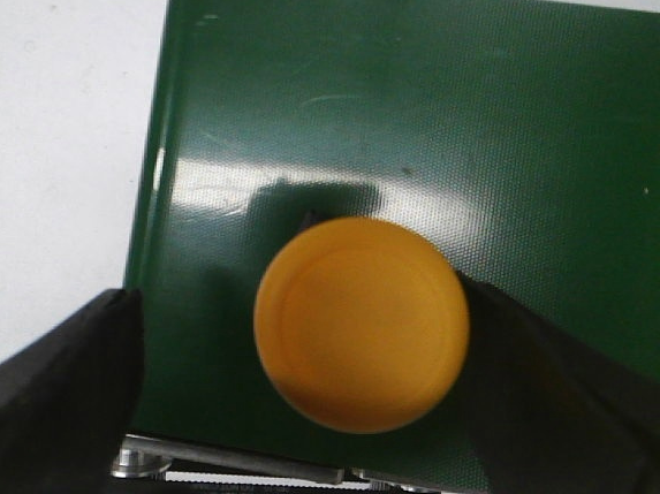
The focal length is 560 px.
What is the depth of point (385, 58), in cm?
17.7
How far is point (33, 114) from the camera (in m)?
0.254
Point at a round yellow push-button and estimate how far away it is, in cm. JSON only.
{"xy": [362, 320], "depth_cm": 11.1}
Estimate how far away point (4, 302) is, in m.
0.252
